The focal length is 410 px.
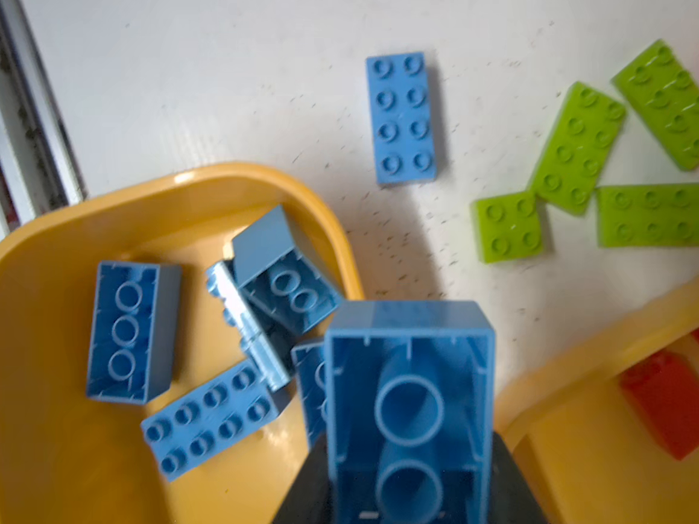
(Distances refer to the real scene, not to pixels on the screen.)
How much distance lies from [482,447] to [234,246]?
17.0 centimetres

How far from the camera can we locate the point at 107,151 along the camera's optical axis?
9.95 inches

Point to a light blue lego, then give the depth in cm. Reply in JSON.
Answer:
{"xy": [408, 397], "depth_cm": 8.2}

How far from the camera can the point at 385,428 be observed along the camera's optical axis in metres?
0.076

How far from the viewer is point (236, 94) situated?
0.240m

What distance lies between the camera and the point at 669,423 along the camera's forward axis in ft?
0.635

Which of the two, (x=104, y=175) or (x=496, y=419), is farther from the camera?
(x=104, y=175)

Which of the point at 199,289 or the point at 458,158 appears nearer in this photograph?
the point at 458,158

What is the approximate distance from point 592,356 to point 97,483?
0.245 metres

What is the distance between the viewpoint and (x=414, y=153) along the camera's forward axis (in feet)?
0.673

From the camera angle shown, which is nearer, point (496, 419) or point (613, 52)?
point (496, 419)

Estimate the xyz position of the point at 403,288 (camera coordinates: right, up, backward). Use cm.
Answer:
(3.1, -1.3, -22.9)

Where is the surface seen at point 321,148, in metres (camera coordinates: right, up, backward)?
(-0.015, 0.062, -0.234)

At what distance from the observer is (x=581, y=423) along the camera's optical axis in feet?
0.702

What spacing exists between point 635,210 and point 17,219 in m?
0.354

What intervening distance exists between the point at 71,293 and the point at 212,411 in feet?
0.298

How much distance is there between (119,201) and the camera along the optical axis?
0.179 metres

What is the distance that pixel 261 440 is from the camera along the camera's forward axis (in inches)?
9.47
